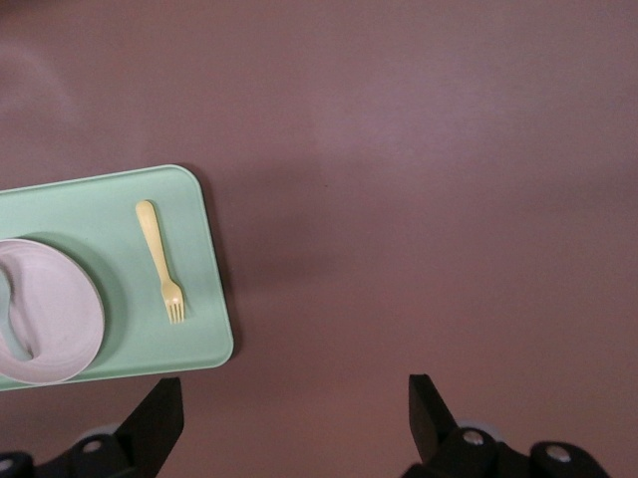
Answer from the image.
Prompt: How far is the point at (602, 78) from me, looking through this camera? Roughly is fine. Tell me briefly.
Response: Looks like 42 centimetres.

Prompt: How much is the distance from the point at (296, 348) to the point at (204, 379)? Roughly is fine. Tell me briefly.
Response: Straight line: 14 centimetres.

Prompt: Check whether the point at (251, 398) lies at a greater depth than the point at (583, 178).
Response: Yep.

Prompt: what's the real distance the point at (406, 451) to the point at (251, 398)
Roughly is fine. Tell me briefly.
Response: About 23 centimetres, straight-line.

